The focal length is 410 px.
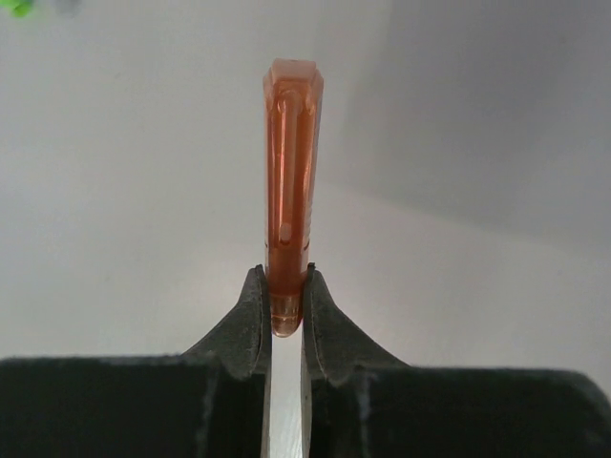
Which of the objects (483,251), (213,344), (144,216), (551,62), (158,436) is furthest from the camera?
(144,216)

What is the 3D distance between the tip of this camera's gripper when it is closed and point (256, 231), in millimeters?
56

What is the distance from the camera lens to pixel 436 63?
0.15 metres

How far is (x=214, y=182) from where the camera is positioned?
0.662ft

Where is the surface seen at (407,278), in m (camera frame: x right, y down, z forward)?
(0.044, 0.021, 0.178)

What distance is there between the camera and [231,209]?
20.2 cm

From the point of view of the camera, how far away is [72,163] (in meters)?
0.23

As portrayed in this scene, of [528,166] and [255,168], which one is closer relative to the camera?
[528,166]

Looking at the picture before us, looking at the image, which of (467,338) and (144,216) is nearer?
(467,338)

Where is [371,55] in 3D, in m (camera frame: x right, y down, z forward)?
(0.026, -0.068, 0.161)

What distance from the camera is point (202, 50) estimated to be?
0.19 metres

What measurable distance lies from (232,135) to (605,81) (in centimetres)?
14.4

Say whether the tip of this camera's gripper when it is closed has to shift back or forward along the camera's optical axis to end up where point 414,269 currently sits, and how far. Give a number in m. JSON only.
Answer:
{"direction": "forward", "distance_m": 0.027}

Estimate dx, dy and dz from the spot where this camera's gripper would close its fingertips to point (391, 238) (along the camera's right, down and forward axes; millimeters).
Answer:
(43, -13, 27)

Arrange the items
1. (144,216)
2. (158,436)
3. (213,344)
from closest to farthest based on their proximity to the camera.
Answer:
(158,436) → (213,344) → (144,216)

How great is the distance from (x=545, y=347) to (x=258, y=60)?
0.17m

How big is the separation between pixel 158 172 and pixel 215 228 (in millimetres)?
43

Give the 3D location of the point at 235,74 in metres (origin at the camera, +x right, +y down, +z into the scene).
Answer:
(-0.032, -0.069, 0.183)

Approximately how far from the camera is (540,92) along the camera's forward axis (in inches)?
5.68

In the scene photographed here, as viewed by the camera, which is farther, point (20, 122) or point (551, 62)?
point (20, 122)

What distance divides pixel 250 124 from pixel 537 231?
126mm

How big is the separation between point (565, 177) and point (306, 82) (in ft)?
0.36

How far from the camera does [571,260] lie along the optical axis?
0.505ft

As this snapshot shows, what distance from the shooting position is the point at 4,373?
0.03 metres

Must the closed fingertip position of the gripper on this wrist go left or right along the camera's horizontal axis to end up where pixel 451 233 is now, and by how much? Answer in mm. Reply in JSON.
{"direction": "right", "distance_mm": 64}

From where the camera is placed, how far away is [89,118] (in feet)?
0.72

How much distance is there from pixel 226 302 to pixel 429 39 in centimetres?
15.5
